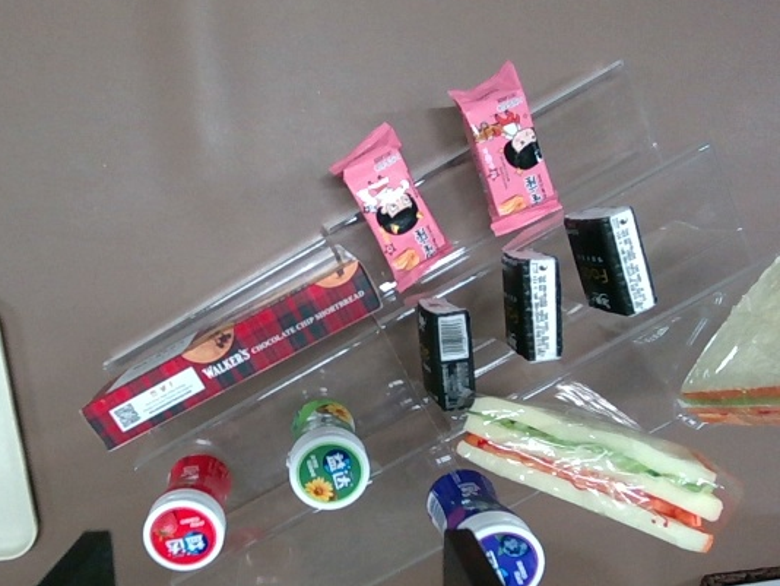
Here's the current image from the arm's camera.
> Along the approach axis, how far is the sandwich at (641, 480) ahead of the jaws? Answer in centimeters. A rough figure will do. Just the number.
16
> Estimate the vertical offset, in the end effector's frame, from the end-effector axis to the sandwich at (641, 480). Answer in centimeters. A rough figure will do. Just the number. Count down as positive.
5
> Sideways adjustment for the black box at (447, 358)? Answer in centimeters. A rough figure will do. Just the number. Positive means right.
10
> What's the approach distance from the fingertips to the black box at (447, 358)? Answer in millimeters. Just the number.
243
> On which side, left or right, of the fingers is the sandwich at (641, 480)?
right
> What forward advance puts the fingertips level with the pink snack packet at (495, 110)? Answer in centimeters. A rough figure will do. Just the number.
31
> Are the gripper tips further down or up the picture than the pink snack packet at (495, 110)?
down
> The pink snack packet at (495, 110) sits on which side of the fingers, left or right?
right
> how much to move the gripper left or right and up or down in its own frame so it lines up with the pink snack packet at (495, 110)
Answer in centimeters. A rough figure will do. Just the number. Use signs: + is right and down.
(15, -20)
